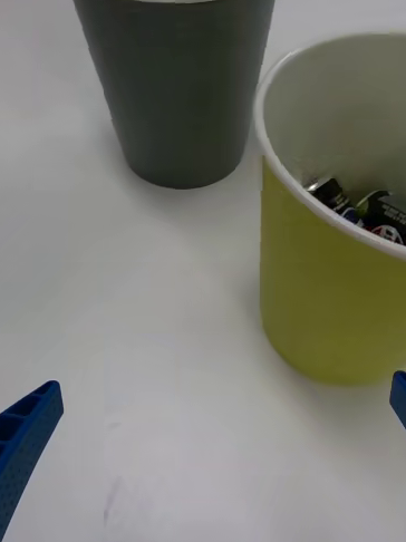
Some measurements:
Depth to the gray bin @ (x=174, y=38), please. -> Around 357 mm.
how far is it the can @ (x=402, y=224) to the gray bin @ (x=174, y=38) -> 240 mm
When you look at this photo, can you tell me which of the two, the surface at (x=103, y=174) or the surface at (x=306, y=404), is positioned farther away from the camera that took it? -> The surface at (x=103, y=174) is more distant.
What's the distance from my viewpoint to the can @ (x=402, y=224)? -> About 345 mm.
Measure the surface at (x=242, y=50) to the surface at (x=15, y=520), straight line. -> Approximately 422 mm.
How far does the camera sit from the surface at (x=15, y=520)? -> Estimated at 321 mm.
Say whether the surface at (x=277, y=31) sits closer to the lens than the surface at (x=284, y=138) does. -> No.
